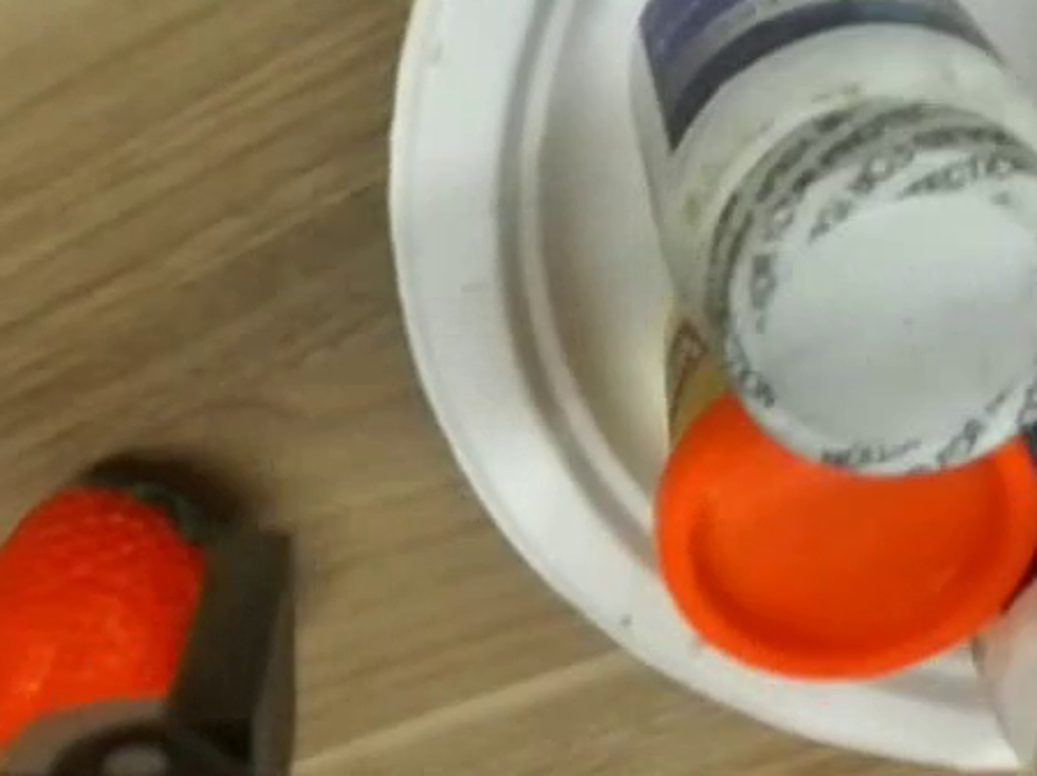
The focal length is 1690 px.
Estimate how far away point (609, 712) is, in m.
0.316
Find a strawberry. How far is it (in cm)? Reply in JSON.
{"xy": [91, 586], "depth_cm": 26.2}
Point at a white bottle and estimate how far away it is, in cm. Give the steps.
Position in the image: (858, 199)
Endpoints: (681, 301), (1019, 86)
Size in pixels = √((1019 − 681)² + (301 − 86)²) = 401 px
Physical size ≈ 4.3 cm
Depth = focal length × physical size / size in pixels = 1690 × 4.3 / 401 = 18.1 cm
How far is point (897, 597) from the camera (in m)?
0.231
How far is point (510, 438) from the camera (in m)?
0.260
